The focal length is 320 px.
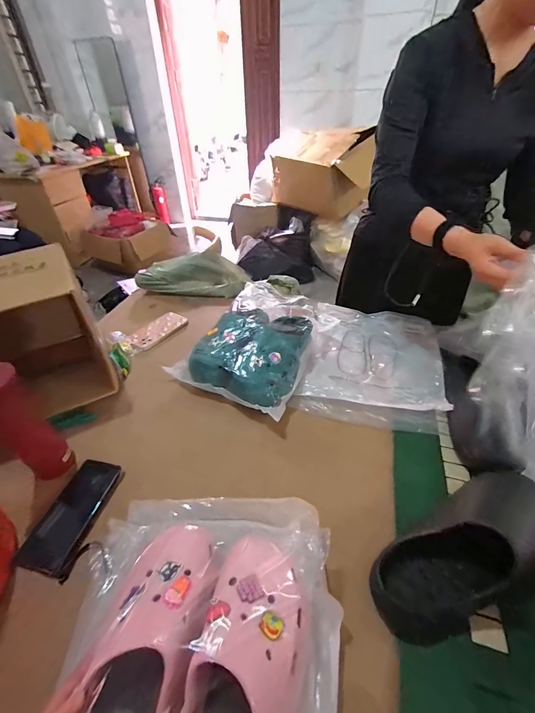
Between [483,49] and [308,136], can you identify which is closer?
[483,49]

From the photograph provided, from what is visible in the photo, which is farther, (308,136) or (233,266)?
(308,136)

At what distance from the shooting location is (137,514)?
0.470 meters

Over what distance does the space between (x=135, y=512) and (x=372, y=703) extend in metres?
0.370

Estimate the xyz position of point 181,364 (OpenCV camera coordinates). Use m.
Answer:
(-0.196, 0.019, 0.721)

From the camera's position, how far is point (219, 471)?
0.548 metres

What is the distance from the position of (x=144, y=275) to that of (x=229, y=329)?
495mm

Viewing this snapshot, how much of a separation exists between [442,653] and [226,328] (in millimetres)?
604

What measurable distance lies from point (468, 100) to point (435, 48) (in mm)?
120

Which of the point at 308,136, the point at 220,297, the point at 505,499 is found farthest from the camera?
the point at 308,136

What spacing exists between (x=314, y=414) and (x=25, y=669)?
0.523 meters

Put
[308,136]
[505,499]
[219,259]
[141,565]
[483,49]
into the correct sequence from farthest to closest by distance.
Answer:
[308,136] > [219,259] > [483,49] > [505,499] > [141,565]

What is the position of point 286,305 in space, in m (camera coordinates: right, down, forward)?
(0.045, -0.125, 0.767)

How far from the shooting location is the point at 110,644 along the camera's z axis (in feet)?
1.000

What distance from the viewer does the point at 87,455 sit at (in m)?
0.563

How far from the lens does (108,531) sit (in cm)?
45.1

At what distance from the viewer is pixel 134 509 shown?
48.0 centimetres

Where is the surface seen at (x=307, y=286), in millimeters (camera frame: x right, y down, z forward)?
(299, -520, 2338)

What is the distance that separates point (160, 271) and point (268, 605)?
974 millimetres

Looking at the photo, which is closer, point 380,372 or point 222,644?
point 222,644

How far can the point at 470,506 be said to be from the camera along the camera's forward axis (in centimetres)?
43.1

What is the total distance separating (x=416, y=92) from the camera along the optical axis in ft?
2.070

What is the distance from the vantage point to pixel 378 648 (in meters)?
0.382
